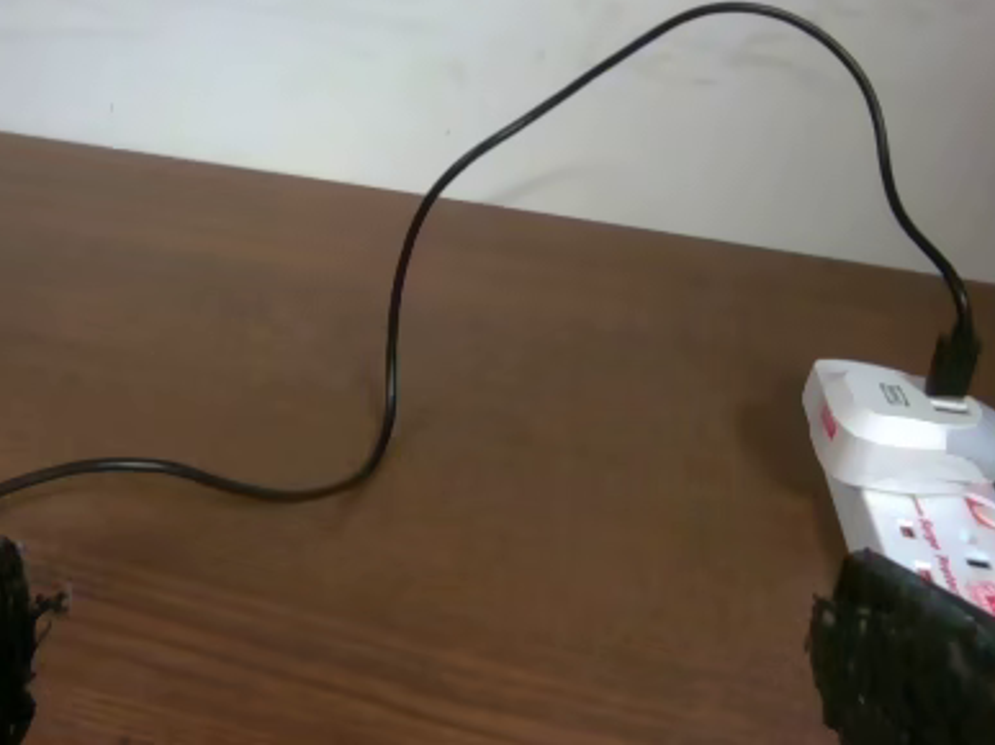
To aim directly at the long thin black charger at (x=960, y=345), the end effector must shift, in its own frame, down.
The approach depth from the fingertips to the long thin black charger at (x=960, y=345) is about 22.3 cm.
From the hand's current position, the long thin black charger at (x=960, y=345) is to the right.
